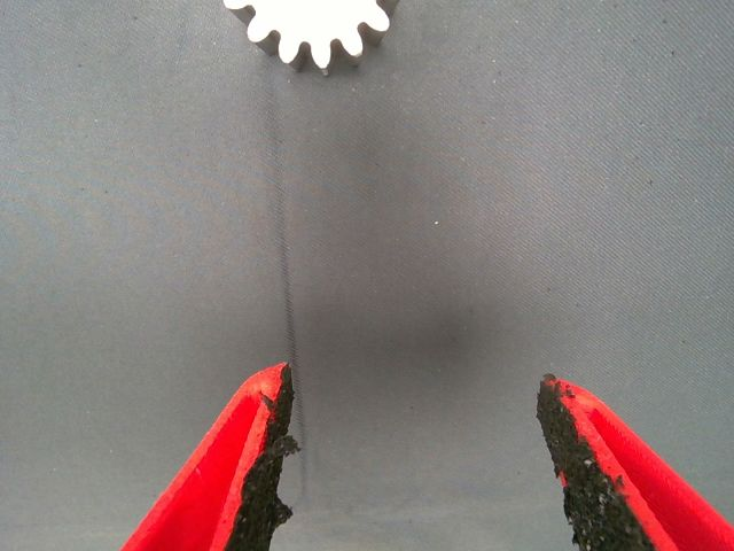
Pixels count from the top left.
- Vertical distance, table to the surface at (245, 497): 12.2 cm
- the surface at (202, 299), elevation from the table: 0.0 cm
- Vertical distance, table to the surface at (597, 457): 11.8 cm
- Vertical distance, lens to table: 17.3 cm
